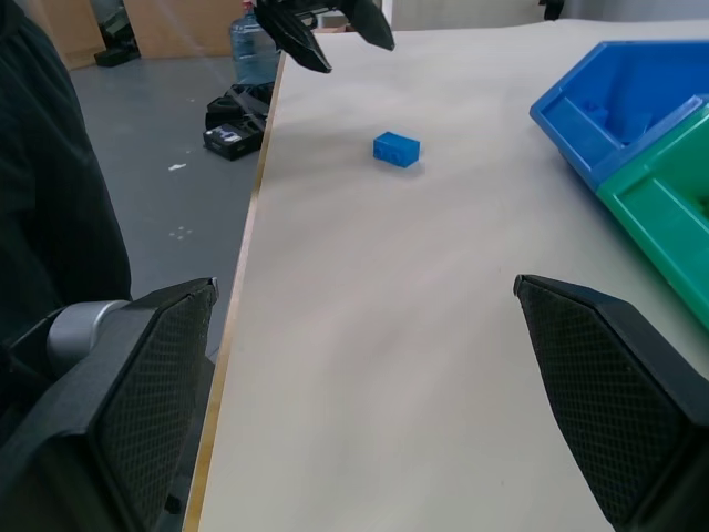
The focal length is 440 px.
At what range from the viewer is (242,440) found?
0.172 m

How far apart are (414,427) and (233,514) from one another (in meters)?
0.074

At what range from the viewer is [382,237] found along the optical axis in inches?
10.69

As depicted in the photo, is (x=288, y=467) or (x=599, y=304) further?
(x=288, y=467)

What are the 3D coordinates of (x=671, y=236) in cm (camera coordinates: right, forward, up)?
(15.7, 21.1, 1.3)

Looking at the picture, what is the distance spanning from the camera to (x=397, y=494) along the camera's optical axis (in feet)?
0.507

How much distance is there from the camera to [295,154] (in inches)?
14.21

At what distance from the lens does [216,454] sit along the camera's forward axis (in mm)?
168

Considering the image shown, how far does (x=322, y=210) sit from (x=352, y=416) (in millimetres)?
155

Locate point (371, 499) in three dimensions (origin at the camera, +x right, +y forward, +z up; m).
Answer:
(0.008, 0.154, -0.083)

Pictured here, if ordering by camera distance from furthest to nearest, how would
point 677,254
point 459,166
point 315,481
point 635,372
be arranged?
point 459,166, point 677,254, point 315,481, point 635,372

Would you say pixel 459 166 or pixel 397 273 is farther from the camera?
pixel 459 166

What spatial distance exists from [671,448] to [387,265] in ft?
0.643

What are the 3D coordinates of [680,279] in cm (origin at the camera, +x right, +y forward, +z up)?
(15.3, 20.0, -0.7)

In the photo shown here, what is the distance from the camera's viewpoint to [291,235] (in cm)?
27.6

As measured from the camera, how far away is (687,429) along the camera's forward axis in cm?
5.7

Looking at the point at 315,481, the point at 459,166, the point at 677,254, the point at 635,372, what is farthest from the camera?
the point at 459,166

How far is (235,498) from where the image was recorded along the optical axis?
156 millimetres

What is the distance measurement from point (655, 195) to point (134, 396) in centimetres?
25.8

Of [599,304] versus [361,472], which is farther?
[361,472]

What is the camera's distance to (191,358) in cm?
8.4

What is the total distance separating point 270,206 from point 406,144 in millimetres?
112

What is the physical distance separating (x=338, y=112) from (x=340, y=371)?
301mm
